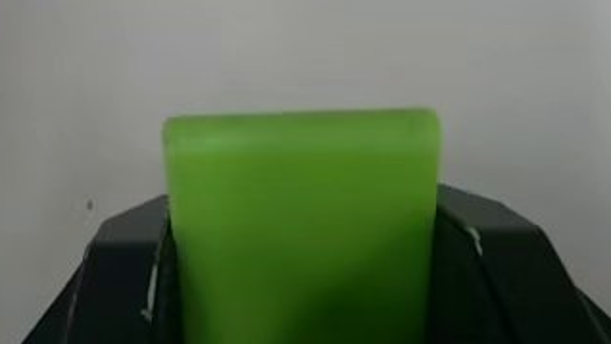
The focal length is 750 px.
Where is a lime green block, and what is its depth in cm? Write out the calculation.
Location: (300, 210)
Opposite edges: (178, 244), (431, 237)
Size in pixels = √((431 - 178)² + (244 - 237)²) = 253 px
True size ≈ 2.8 cm
Depth = focal length × true size / size in pixels = 750 × 2.8 / 253 = 8.3 cm
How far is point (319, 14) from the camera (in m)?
0.12
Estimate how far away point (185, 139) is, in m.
0.08
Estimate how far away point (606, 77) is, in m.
0.11
